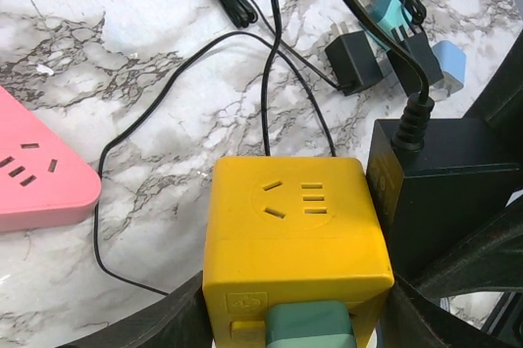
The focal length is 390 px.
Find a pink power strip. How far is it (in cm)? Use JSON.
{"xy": [49, 186], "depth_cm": 19.7}
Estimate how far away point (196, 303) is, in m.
0.116
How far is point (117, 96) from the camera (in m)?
0.252
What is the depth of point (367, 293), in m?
0.121
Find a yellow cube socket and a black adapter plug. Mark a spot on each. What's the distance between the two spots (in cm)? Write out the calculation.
Yellow cube socket: at (295, 235), depth ≈ 12.2 cm
Black adapter plug: at (349, 53), depth ≈ 34.2 cm
Difference across the image ≈ 16.4 cm
Depth difference = 34.2 − 12.2 = 22.0 cm
Straight-line distance = √(difference across the image² + depth difference²) = √(16.4² + 22.0²) = 27.4 cm
